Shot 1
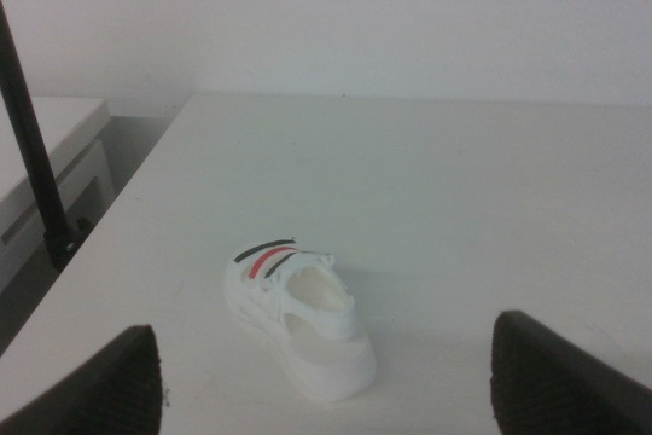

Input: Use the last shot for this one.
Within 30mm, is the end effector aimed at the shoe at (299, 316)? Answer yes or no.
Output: no
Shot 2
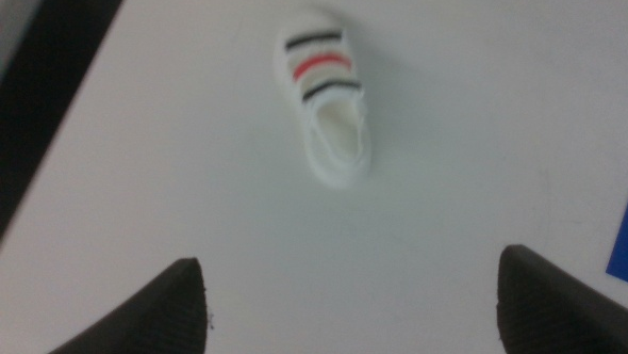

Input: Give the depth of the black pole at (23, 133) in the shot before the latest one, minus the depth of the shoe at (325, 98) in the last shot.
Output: 139mm
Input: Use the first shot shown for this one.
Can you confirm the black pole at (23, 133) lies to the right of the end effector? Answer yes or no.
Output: no
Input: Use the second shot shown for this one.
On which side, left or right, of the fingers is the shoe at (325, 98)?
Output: left
